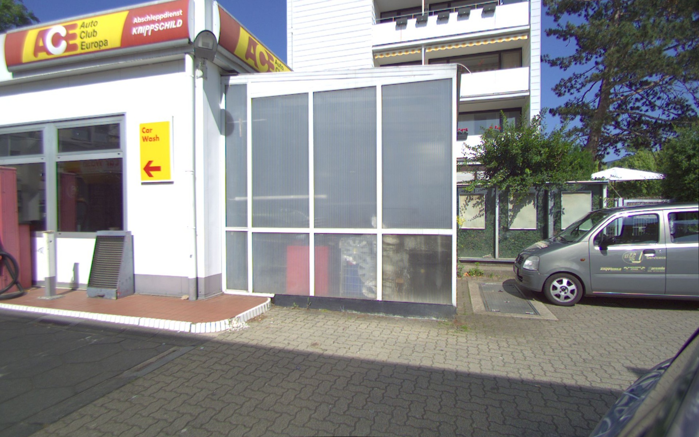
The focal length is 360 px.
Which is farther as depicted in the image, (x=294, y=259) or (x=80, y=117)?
(x=80, y=117)

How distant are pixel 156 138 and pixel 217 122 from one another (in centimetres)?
101

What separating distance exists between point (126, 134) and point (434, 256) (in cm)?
517

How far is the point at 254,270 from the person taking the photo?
575 cm

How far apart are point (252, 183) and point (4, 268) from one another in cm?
434

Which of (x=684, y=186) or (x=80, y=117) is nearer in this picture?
(x=80, y=117)

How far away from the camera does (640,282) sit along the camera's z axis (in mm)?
5566

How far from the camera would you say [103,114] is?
6030 millimetres

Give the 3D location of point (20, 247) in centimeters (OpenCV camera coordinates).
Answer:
(-561, 55, 625)

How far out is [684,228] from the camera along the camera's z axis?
650 cm

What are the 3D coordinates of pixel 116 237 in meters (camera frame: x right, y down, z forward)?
(-3.65, 0.36, 5.78)

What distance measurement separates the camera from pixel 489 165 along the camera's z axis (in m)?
8.36

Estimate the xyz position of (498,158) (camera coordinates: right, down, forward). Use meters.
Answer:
(3.68, -1.29, 8.66)

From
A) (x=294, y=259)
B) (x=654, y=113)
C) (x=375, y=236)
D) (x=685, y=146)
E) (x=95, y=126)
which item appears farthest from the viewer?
(x=654, y=113)

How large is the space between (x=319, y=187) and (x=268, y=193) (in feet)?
2.70

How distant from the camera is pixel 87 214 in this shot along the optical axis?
1166 cm

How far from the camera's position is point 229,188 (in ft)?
19.4

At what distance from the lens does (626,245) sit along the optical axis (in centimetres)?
681

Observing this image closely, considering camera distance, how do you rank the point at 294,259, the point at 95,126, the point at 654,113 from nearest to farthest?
the point at 294,259 < the point at 95,126 < the point at 654,113

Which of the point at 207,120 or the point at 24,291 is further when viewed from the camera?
the point at 24,291

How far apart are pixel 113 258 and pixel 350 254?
3777 millimetres

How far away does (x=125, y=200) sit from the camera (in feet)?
19.3

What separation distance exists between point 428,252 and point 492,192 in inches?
187
